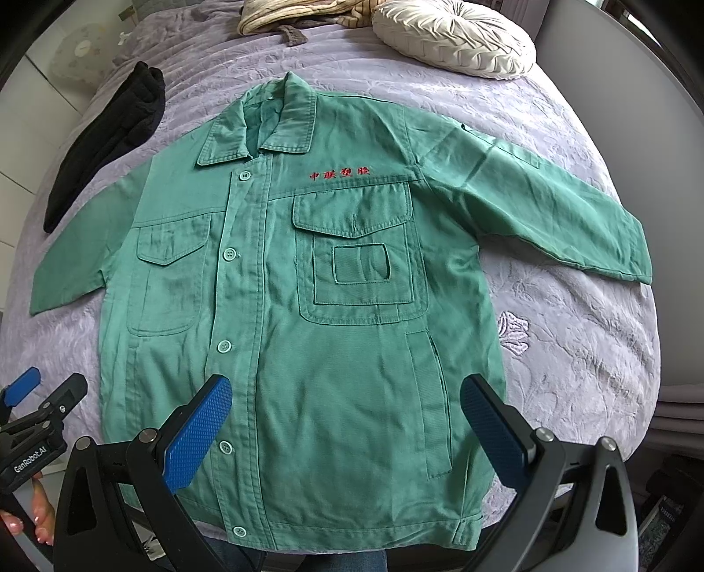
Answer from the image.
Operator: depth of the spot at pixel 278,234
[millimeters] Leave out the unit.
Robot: 330
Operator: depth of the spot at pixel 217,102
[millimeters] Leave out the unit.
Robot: 393
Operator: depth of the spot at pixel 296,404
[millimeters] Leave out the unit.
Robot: 249
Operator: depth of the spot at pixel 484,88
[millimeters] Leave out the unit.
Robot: 359
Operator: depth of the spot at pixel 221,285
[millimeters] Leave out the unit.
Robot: 317
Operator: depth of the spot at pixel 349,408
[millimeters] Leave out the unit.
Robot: 243
